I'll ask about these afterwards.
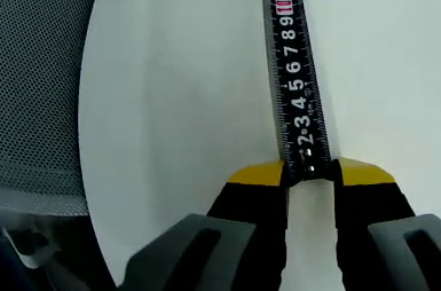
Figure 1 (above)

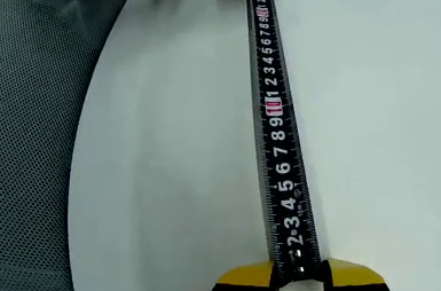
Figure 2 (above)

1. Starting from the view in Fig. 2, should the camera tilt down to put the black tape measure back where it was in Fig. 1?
yes
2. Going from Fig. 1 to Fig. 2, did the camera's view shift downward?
no
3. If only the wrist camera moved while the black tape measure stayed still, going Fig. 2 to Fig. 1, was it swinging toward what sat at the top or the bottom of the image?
the bottom
